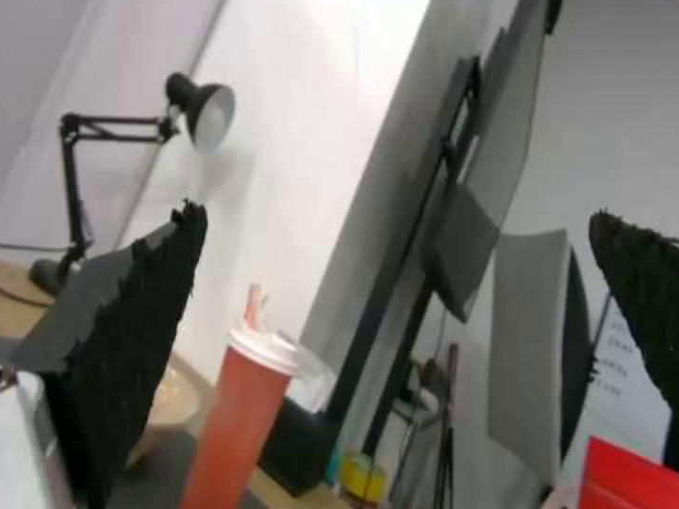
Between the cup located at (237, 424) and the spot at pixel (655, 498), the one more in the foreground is the spot at pixel (655, 498).
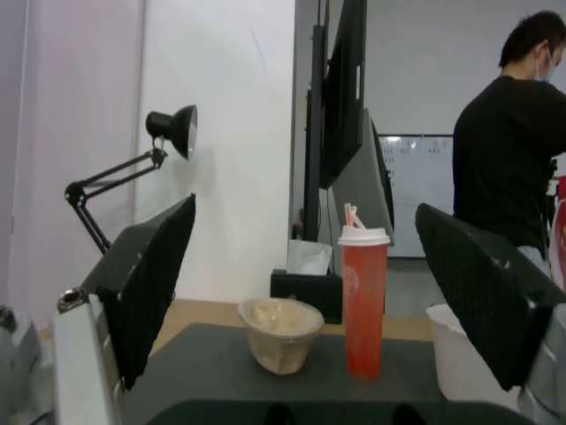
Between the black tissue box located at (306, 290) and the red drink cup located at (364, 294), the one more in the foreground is the red drink cup.
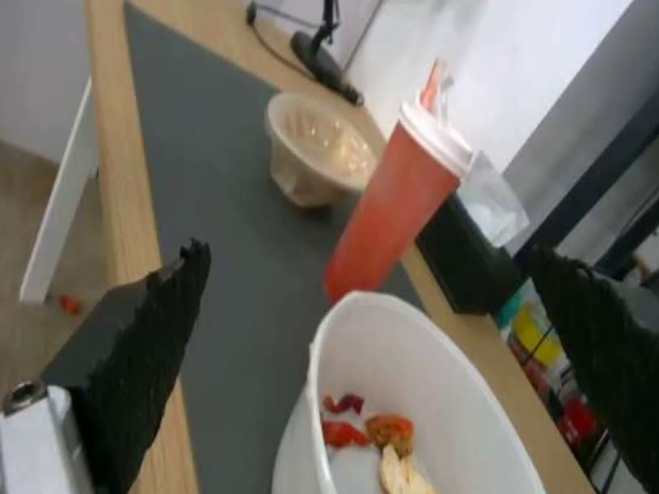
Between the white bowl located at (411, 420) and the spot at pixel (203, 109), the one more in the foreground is the white bowl located at (411, 420).
